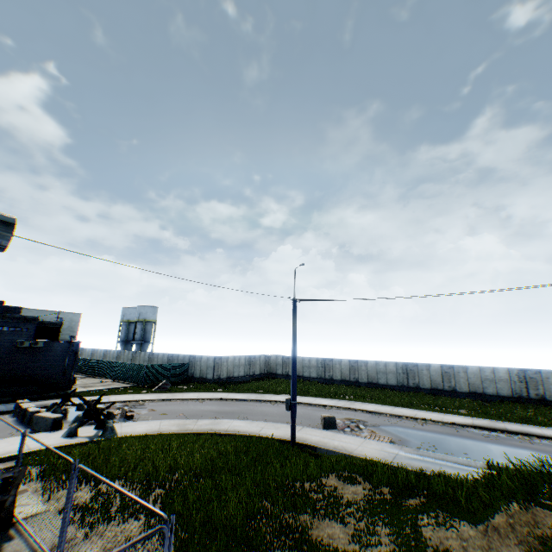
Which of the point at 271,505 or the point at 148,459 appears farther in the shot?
the point at 148,459

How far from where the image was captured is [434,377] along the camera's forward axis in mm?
32312

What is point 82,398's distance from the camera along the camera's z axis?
61.3 feet

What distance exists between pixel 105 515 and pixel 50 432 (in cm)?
1037

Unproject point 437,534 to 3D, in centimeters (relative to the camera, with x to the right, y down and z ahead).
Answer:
(406, 649, 694)

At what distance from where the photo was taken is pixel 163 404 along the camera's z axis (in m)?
24.1

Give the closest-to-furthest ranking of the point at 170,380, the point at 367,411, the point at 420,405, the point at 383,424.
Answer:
1. the point at 383,424
2. the point at 367,411
3. the point at 420,405
4. the point at 170,380

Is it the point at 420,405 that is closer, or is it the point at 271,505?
the point at 271,505

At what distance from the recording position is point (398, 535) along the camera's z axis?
7.14 meters

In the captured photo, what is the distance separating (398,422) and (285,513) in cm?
1538

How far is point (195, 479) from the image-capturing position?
10.1 m

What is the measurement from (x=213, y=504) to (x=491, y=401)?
3163 cm

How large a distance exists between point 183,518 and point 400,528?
19.3ft

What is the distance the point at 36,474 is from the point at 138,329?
50910mm

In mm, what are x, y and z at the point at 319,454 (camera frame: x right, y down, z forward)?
(2097, 8617, 13289)

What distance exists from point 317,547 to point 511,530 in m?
4.80

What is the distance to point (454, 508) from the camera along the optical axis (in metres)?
7.71

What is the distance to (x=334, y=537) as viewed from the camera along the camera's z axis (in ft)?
24.5

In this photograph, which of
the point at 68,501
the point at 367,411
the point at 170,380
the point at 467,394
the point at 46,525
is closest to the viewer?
the point at 68,501

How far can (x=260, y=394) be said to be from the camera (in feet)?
94.7

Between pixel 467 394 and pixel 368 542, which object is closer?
pixel 368 542

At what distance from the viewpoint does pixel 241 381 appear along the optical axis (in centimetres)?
3812

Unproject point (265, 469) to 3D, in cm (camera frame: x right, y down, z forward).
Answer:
(-43, 770, 1097)
